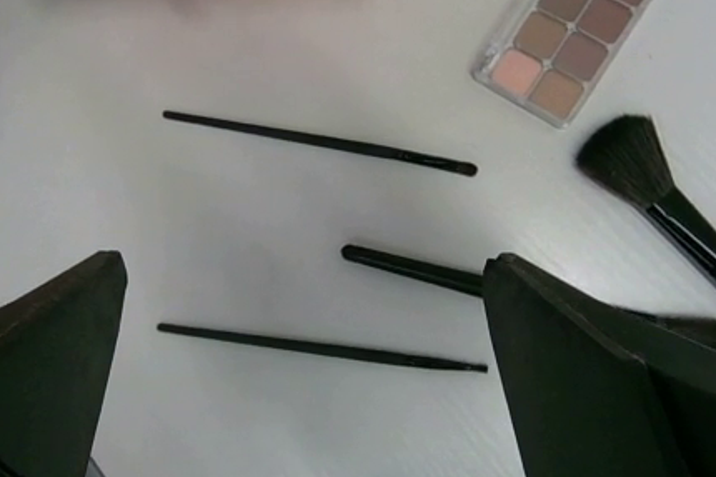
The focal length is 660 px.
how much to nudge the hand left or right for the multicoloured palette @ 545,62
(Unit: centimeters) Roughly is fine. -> 11 cm to the right
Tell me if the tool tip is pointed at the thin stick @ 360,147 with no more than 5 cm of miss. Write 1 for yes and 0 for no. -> 0
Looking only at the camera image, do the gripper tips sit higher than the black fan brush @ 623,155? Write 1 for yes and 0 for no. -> 0
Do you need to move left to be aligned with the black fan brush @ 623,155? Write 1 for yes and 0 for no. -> 0
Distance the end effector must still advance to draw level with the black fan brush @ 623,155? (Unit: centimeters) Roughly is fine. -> 11 cm
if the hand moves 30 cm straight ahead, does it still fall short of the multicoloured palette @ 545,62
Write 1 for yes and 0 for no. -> 0
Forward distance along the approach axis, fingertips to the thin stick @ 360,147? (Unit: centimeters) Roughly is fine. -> 14 cm
